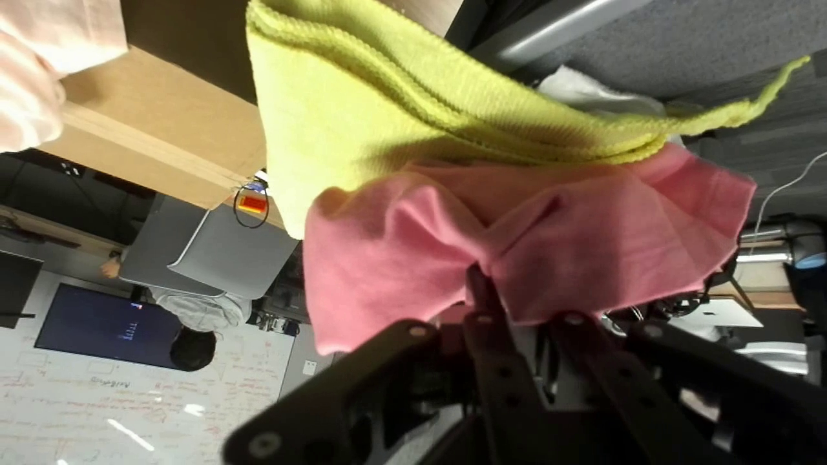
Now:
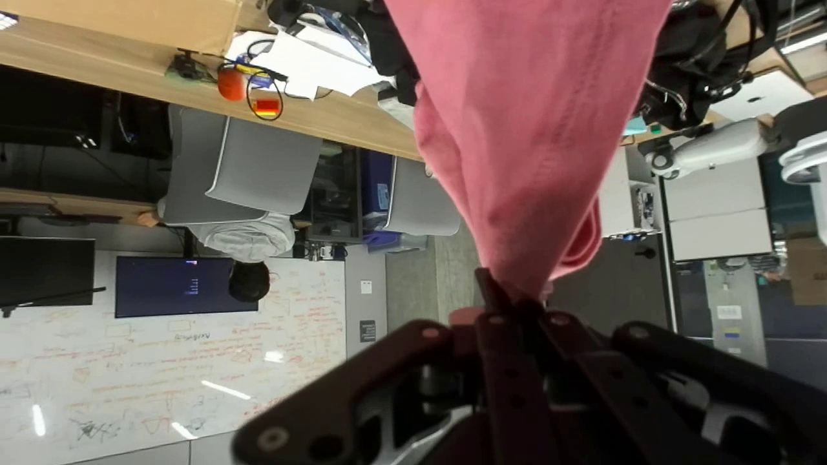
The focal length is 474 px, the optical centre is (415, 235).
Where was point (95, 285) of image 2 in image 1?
[25, 310]
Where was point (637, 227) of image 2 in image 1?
hidden
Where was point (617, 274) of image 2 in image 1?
hidden
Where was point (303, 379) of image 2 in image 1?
[214, 454]
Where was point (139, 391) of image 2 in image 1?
[31, 431]
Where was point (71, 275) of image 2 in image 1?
[6, 293]
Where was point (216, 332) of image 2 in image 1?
[137, 383]
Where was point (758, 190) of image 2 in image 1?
hidden
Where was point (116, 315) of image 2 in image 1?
[36, 344]
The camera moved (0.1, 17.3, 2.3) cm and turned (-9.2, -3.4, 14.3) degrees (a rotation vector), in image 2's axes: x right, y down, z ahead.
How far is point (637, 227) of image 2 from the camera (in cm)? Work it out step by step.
Match in image 1: hidden, so can't triangulate
Depth ≈ 278.8 cm
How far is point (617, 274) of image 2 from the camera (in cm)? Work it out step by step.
Match in image 1: hidden, so can't triangulate
Depth ≈ 382.2 cm
